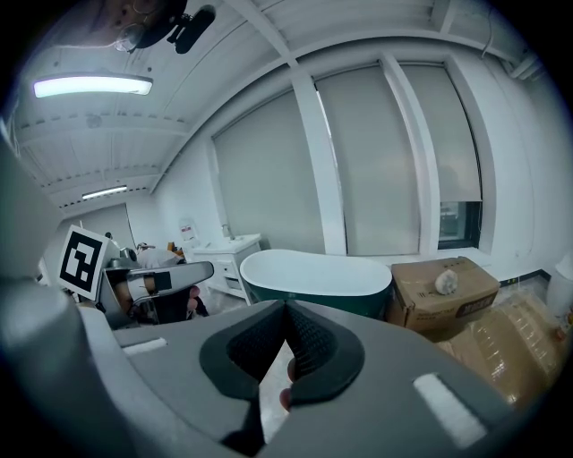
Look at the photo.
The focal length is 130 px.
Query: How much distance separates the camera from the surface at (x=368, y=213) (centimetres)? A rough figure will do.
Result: The surface at (x=368, y=213) sits about 129 centimetres away.
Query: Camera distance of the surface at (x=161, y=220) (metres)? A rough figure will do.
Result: Somewhere near 3.67 metres.
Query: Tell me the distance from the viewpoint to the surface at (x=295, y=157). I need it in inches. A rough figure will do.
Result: Its depth is about 58 inches.
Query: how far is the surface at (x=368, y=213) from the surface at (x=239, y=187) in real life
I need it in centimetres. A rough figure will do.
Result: Best guess: 176 centimetres.
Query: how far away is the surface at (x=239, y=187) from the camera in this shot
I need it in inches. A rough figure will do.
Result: It's 76 inches away.
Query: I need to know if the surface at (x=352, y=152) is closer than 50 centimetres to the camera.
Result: no
